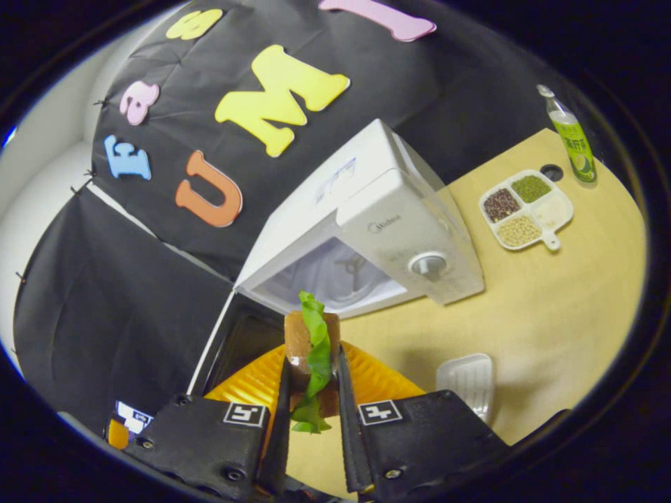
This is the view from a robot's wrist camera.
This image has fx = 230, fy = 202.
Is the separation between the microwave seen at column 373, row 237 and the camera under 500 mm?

Yes.

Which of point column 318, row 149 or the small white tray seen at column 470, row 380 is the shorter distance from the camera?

The small white tray seen at column 470, row 380 is nearer the lens.

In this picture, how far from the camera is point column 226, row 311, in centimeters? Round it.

39 cm from the camera.

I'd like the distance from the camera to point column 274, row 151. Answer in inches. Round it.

23 in.

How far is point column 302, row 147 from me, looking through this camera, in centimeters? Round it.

About 56 cm.

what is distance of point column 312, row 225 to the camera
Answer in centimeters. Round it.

Somewhere near 26 cm.

